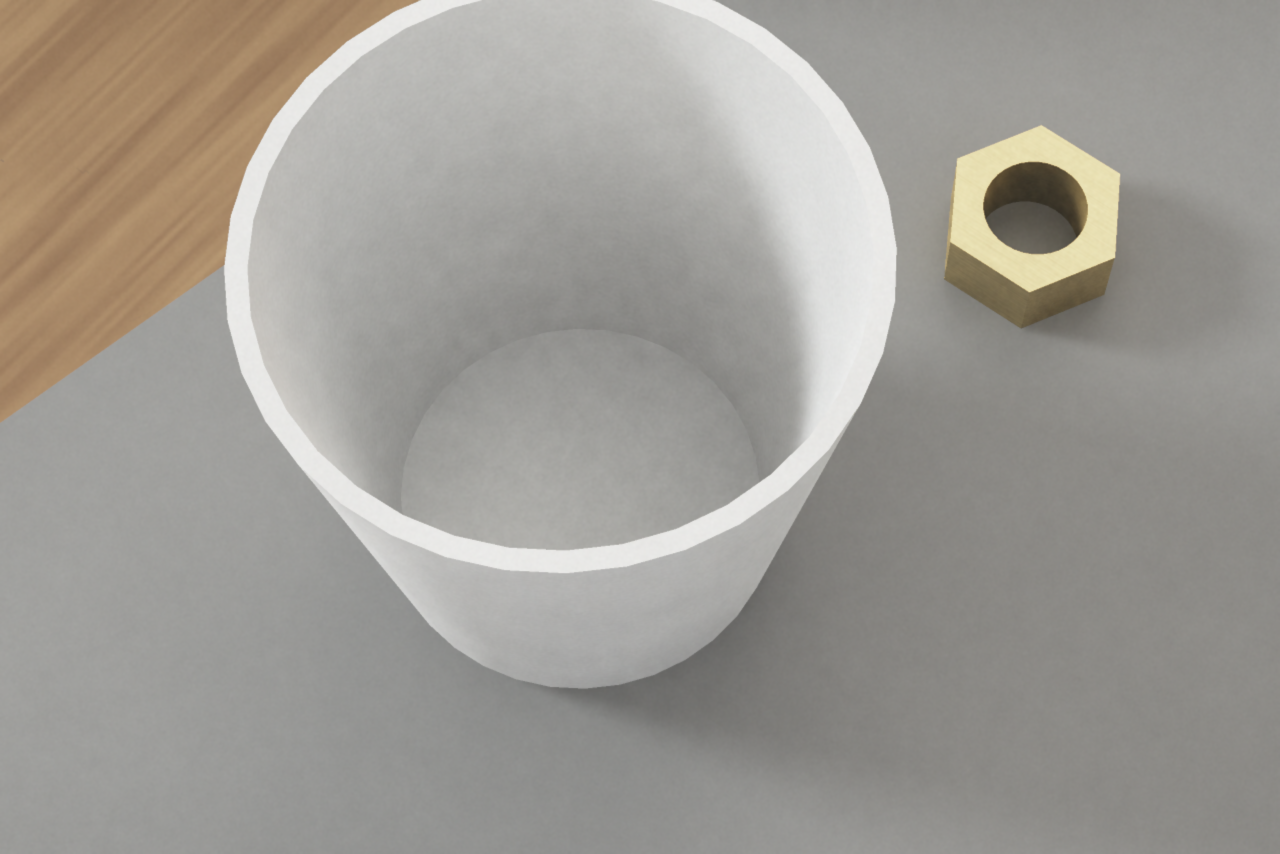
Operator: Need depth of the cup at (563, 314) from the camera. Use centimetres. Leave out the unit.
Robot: 48.3
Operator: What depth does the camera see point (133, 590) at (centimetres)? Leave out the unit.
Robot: 47.4
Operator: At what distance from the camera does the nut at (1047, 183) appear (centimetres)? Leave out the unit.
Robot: 49.2
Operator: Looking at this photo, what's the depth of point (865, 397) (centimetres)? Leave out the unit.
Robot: 48.6
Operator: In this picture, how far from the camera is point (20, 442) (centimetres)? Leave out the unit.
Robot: 48.5
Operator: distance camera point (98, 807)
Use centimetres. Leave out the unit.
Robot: 46.1
